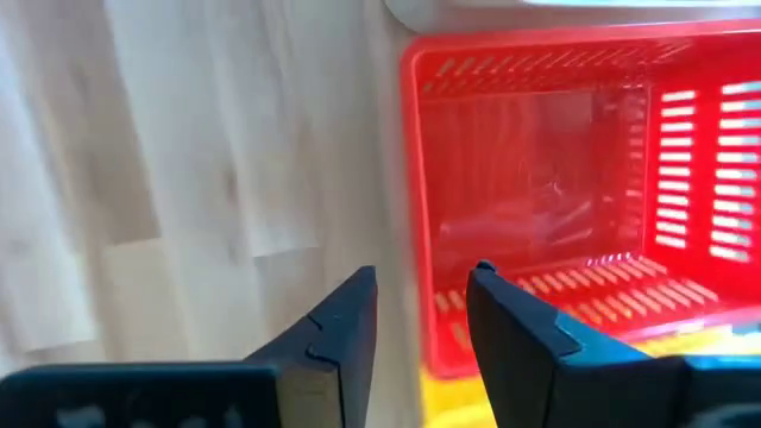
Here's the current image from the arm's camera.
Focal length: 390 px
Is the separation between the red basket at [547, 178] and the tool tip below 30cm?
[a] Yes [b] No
a
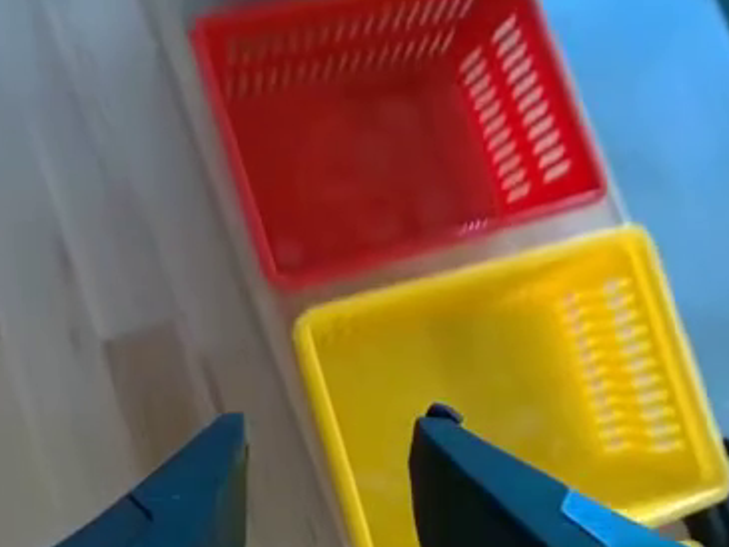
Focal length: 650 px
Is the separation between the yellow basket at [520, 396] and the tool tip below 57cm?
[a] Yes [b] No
a
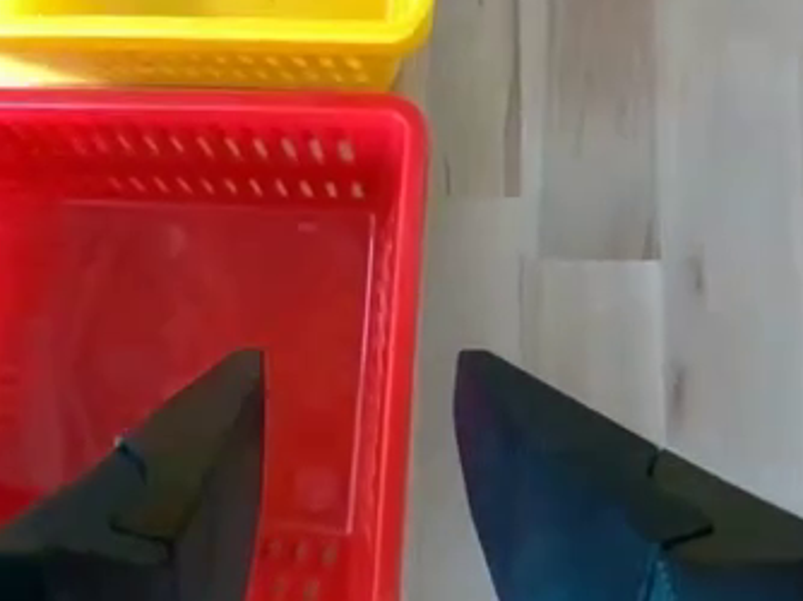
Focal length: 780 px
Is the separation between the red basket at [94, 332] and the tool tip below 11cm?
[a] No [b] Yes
a
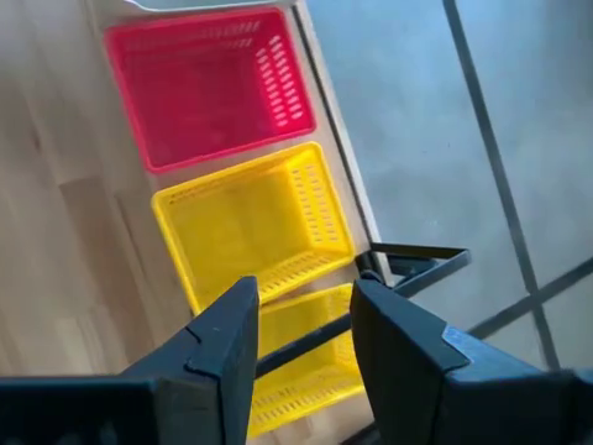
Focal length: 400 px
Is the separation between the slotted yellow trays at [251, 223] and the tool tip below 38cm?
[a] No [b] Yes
b
